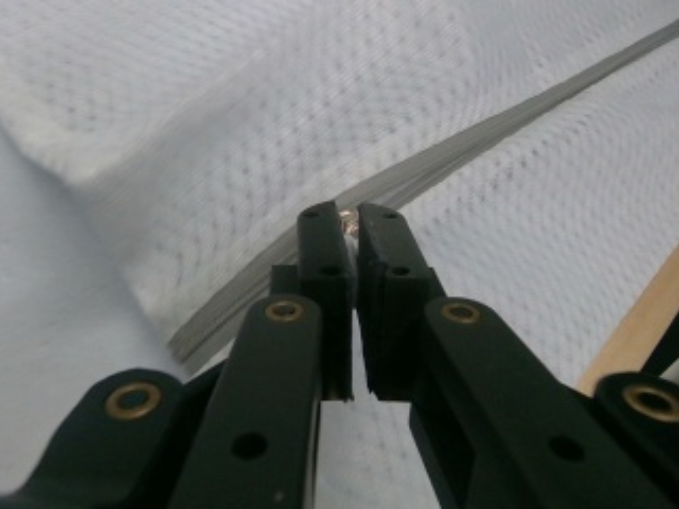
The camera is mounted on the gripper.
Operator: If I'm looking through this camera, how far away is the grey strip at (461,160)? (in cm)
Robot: 19.1 cm
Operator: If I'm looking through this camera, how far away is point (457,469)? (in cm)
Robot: 6.7 cm
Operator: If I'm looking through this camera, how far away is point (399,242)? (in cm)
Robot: 9.4 cm
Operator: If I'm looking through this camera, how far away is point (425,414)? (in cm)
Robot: 7.8 cm
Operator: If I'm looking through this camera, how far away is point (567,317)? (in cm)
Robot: 19.1 cm
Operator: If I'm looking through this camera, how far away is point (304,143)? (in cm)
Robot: 16.2 cm
